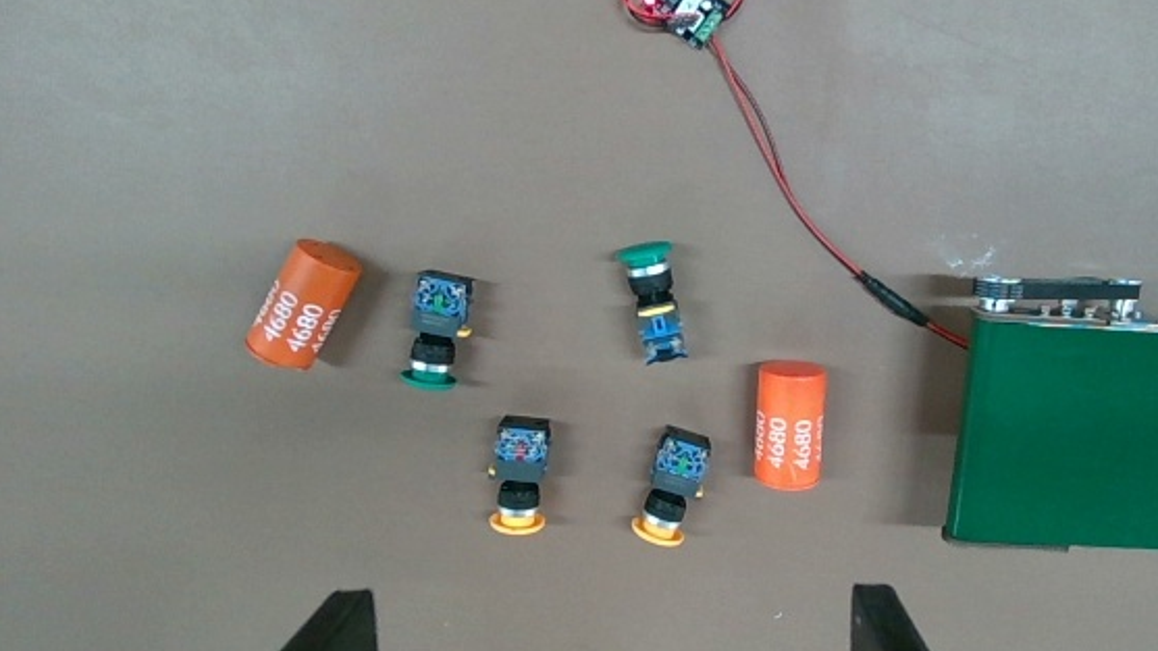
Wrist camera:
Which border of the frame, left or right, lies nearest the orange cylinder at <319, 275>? left
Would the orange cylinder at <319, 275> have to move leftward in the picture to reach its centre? no
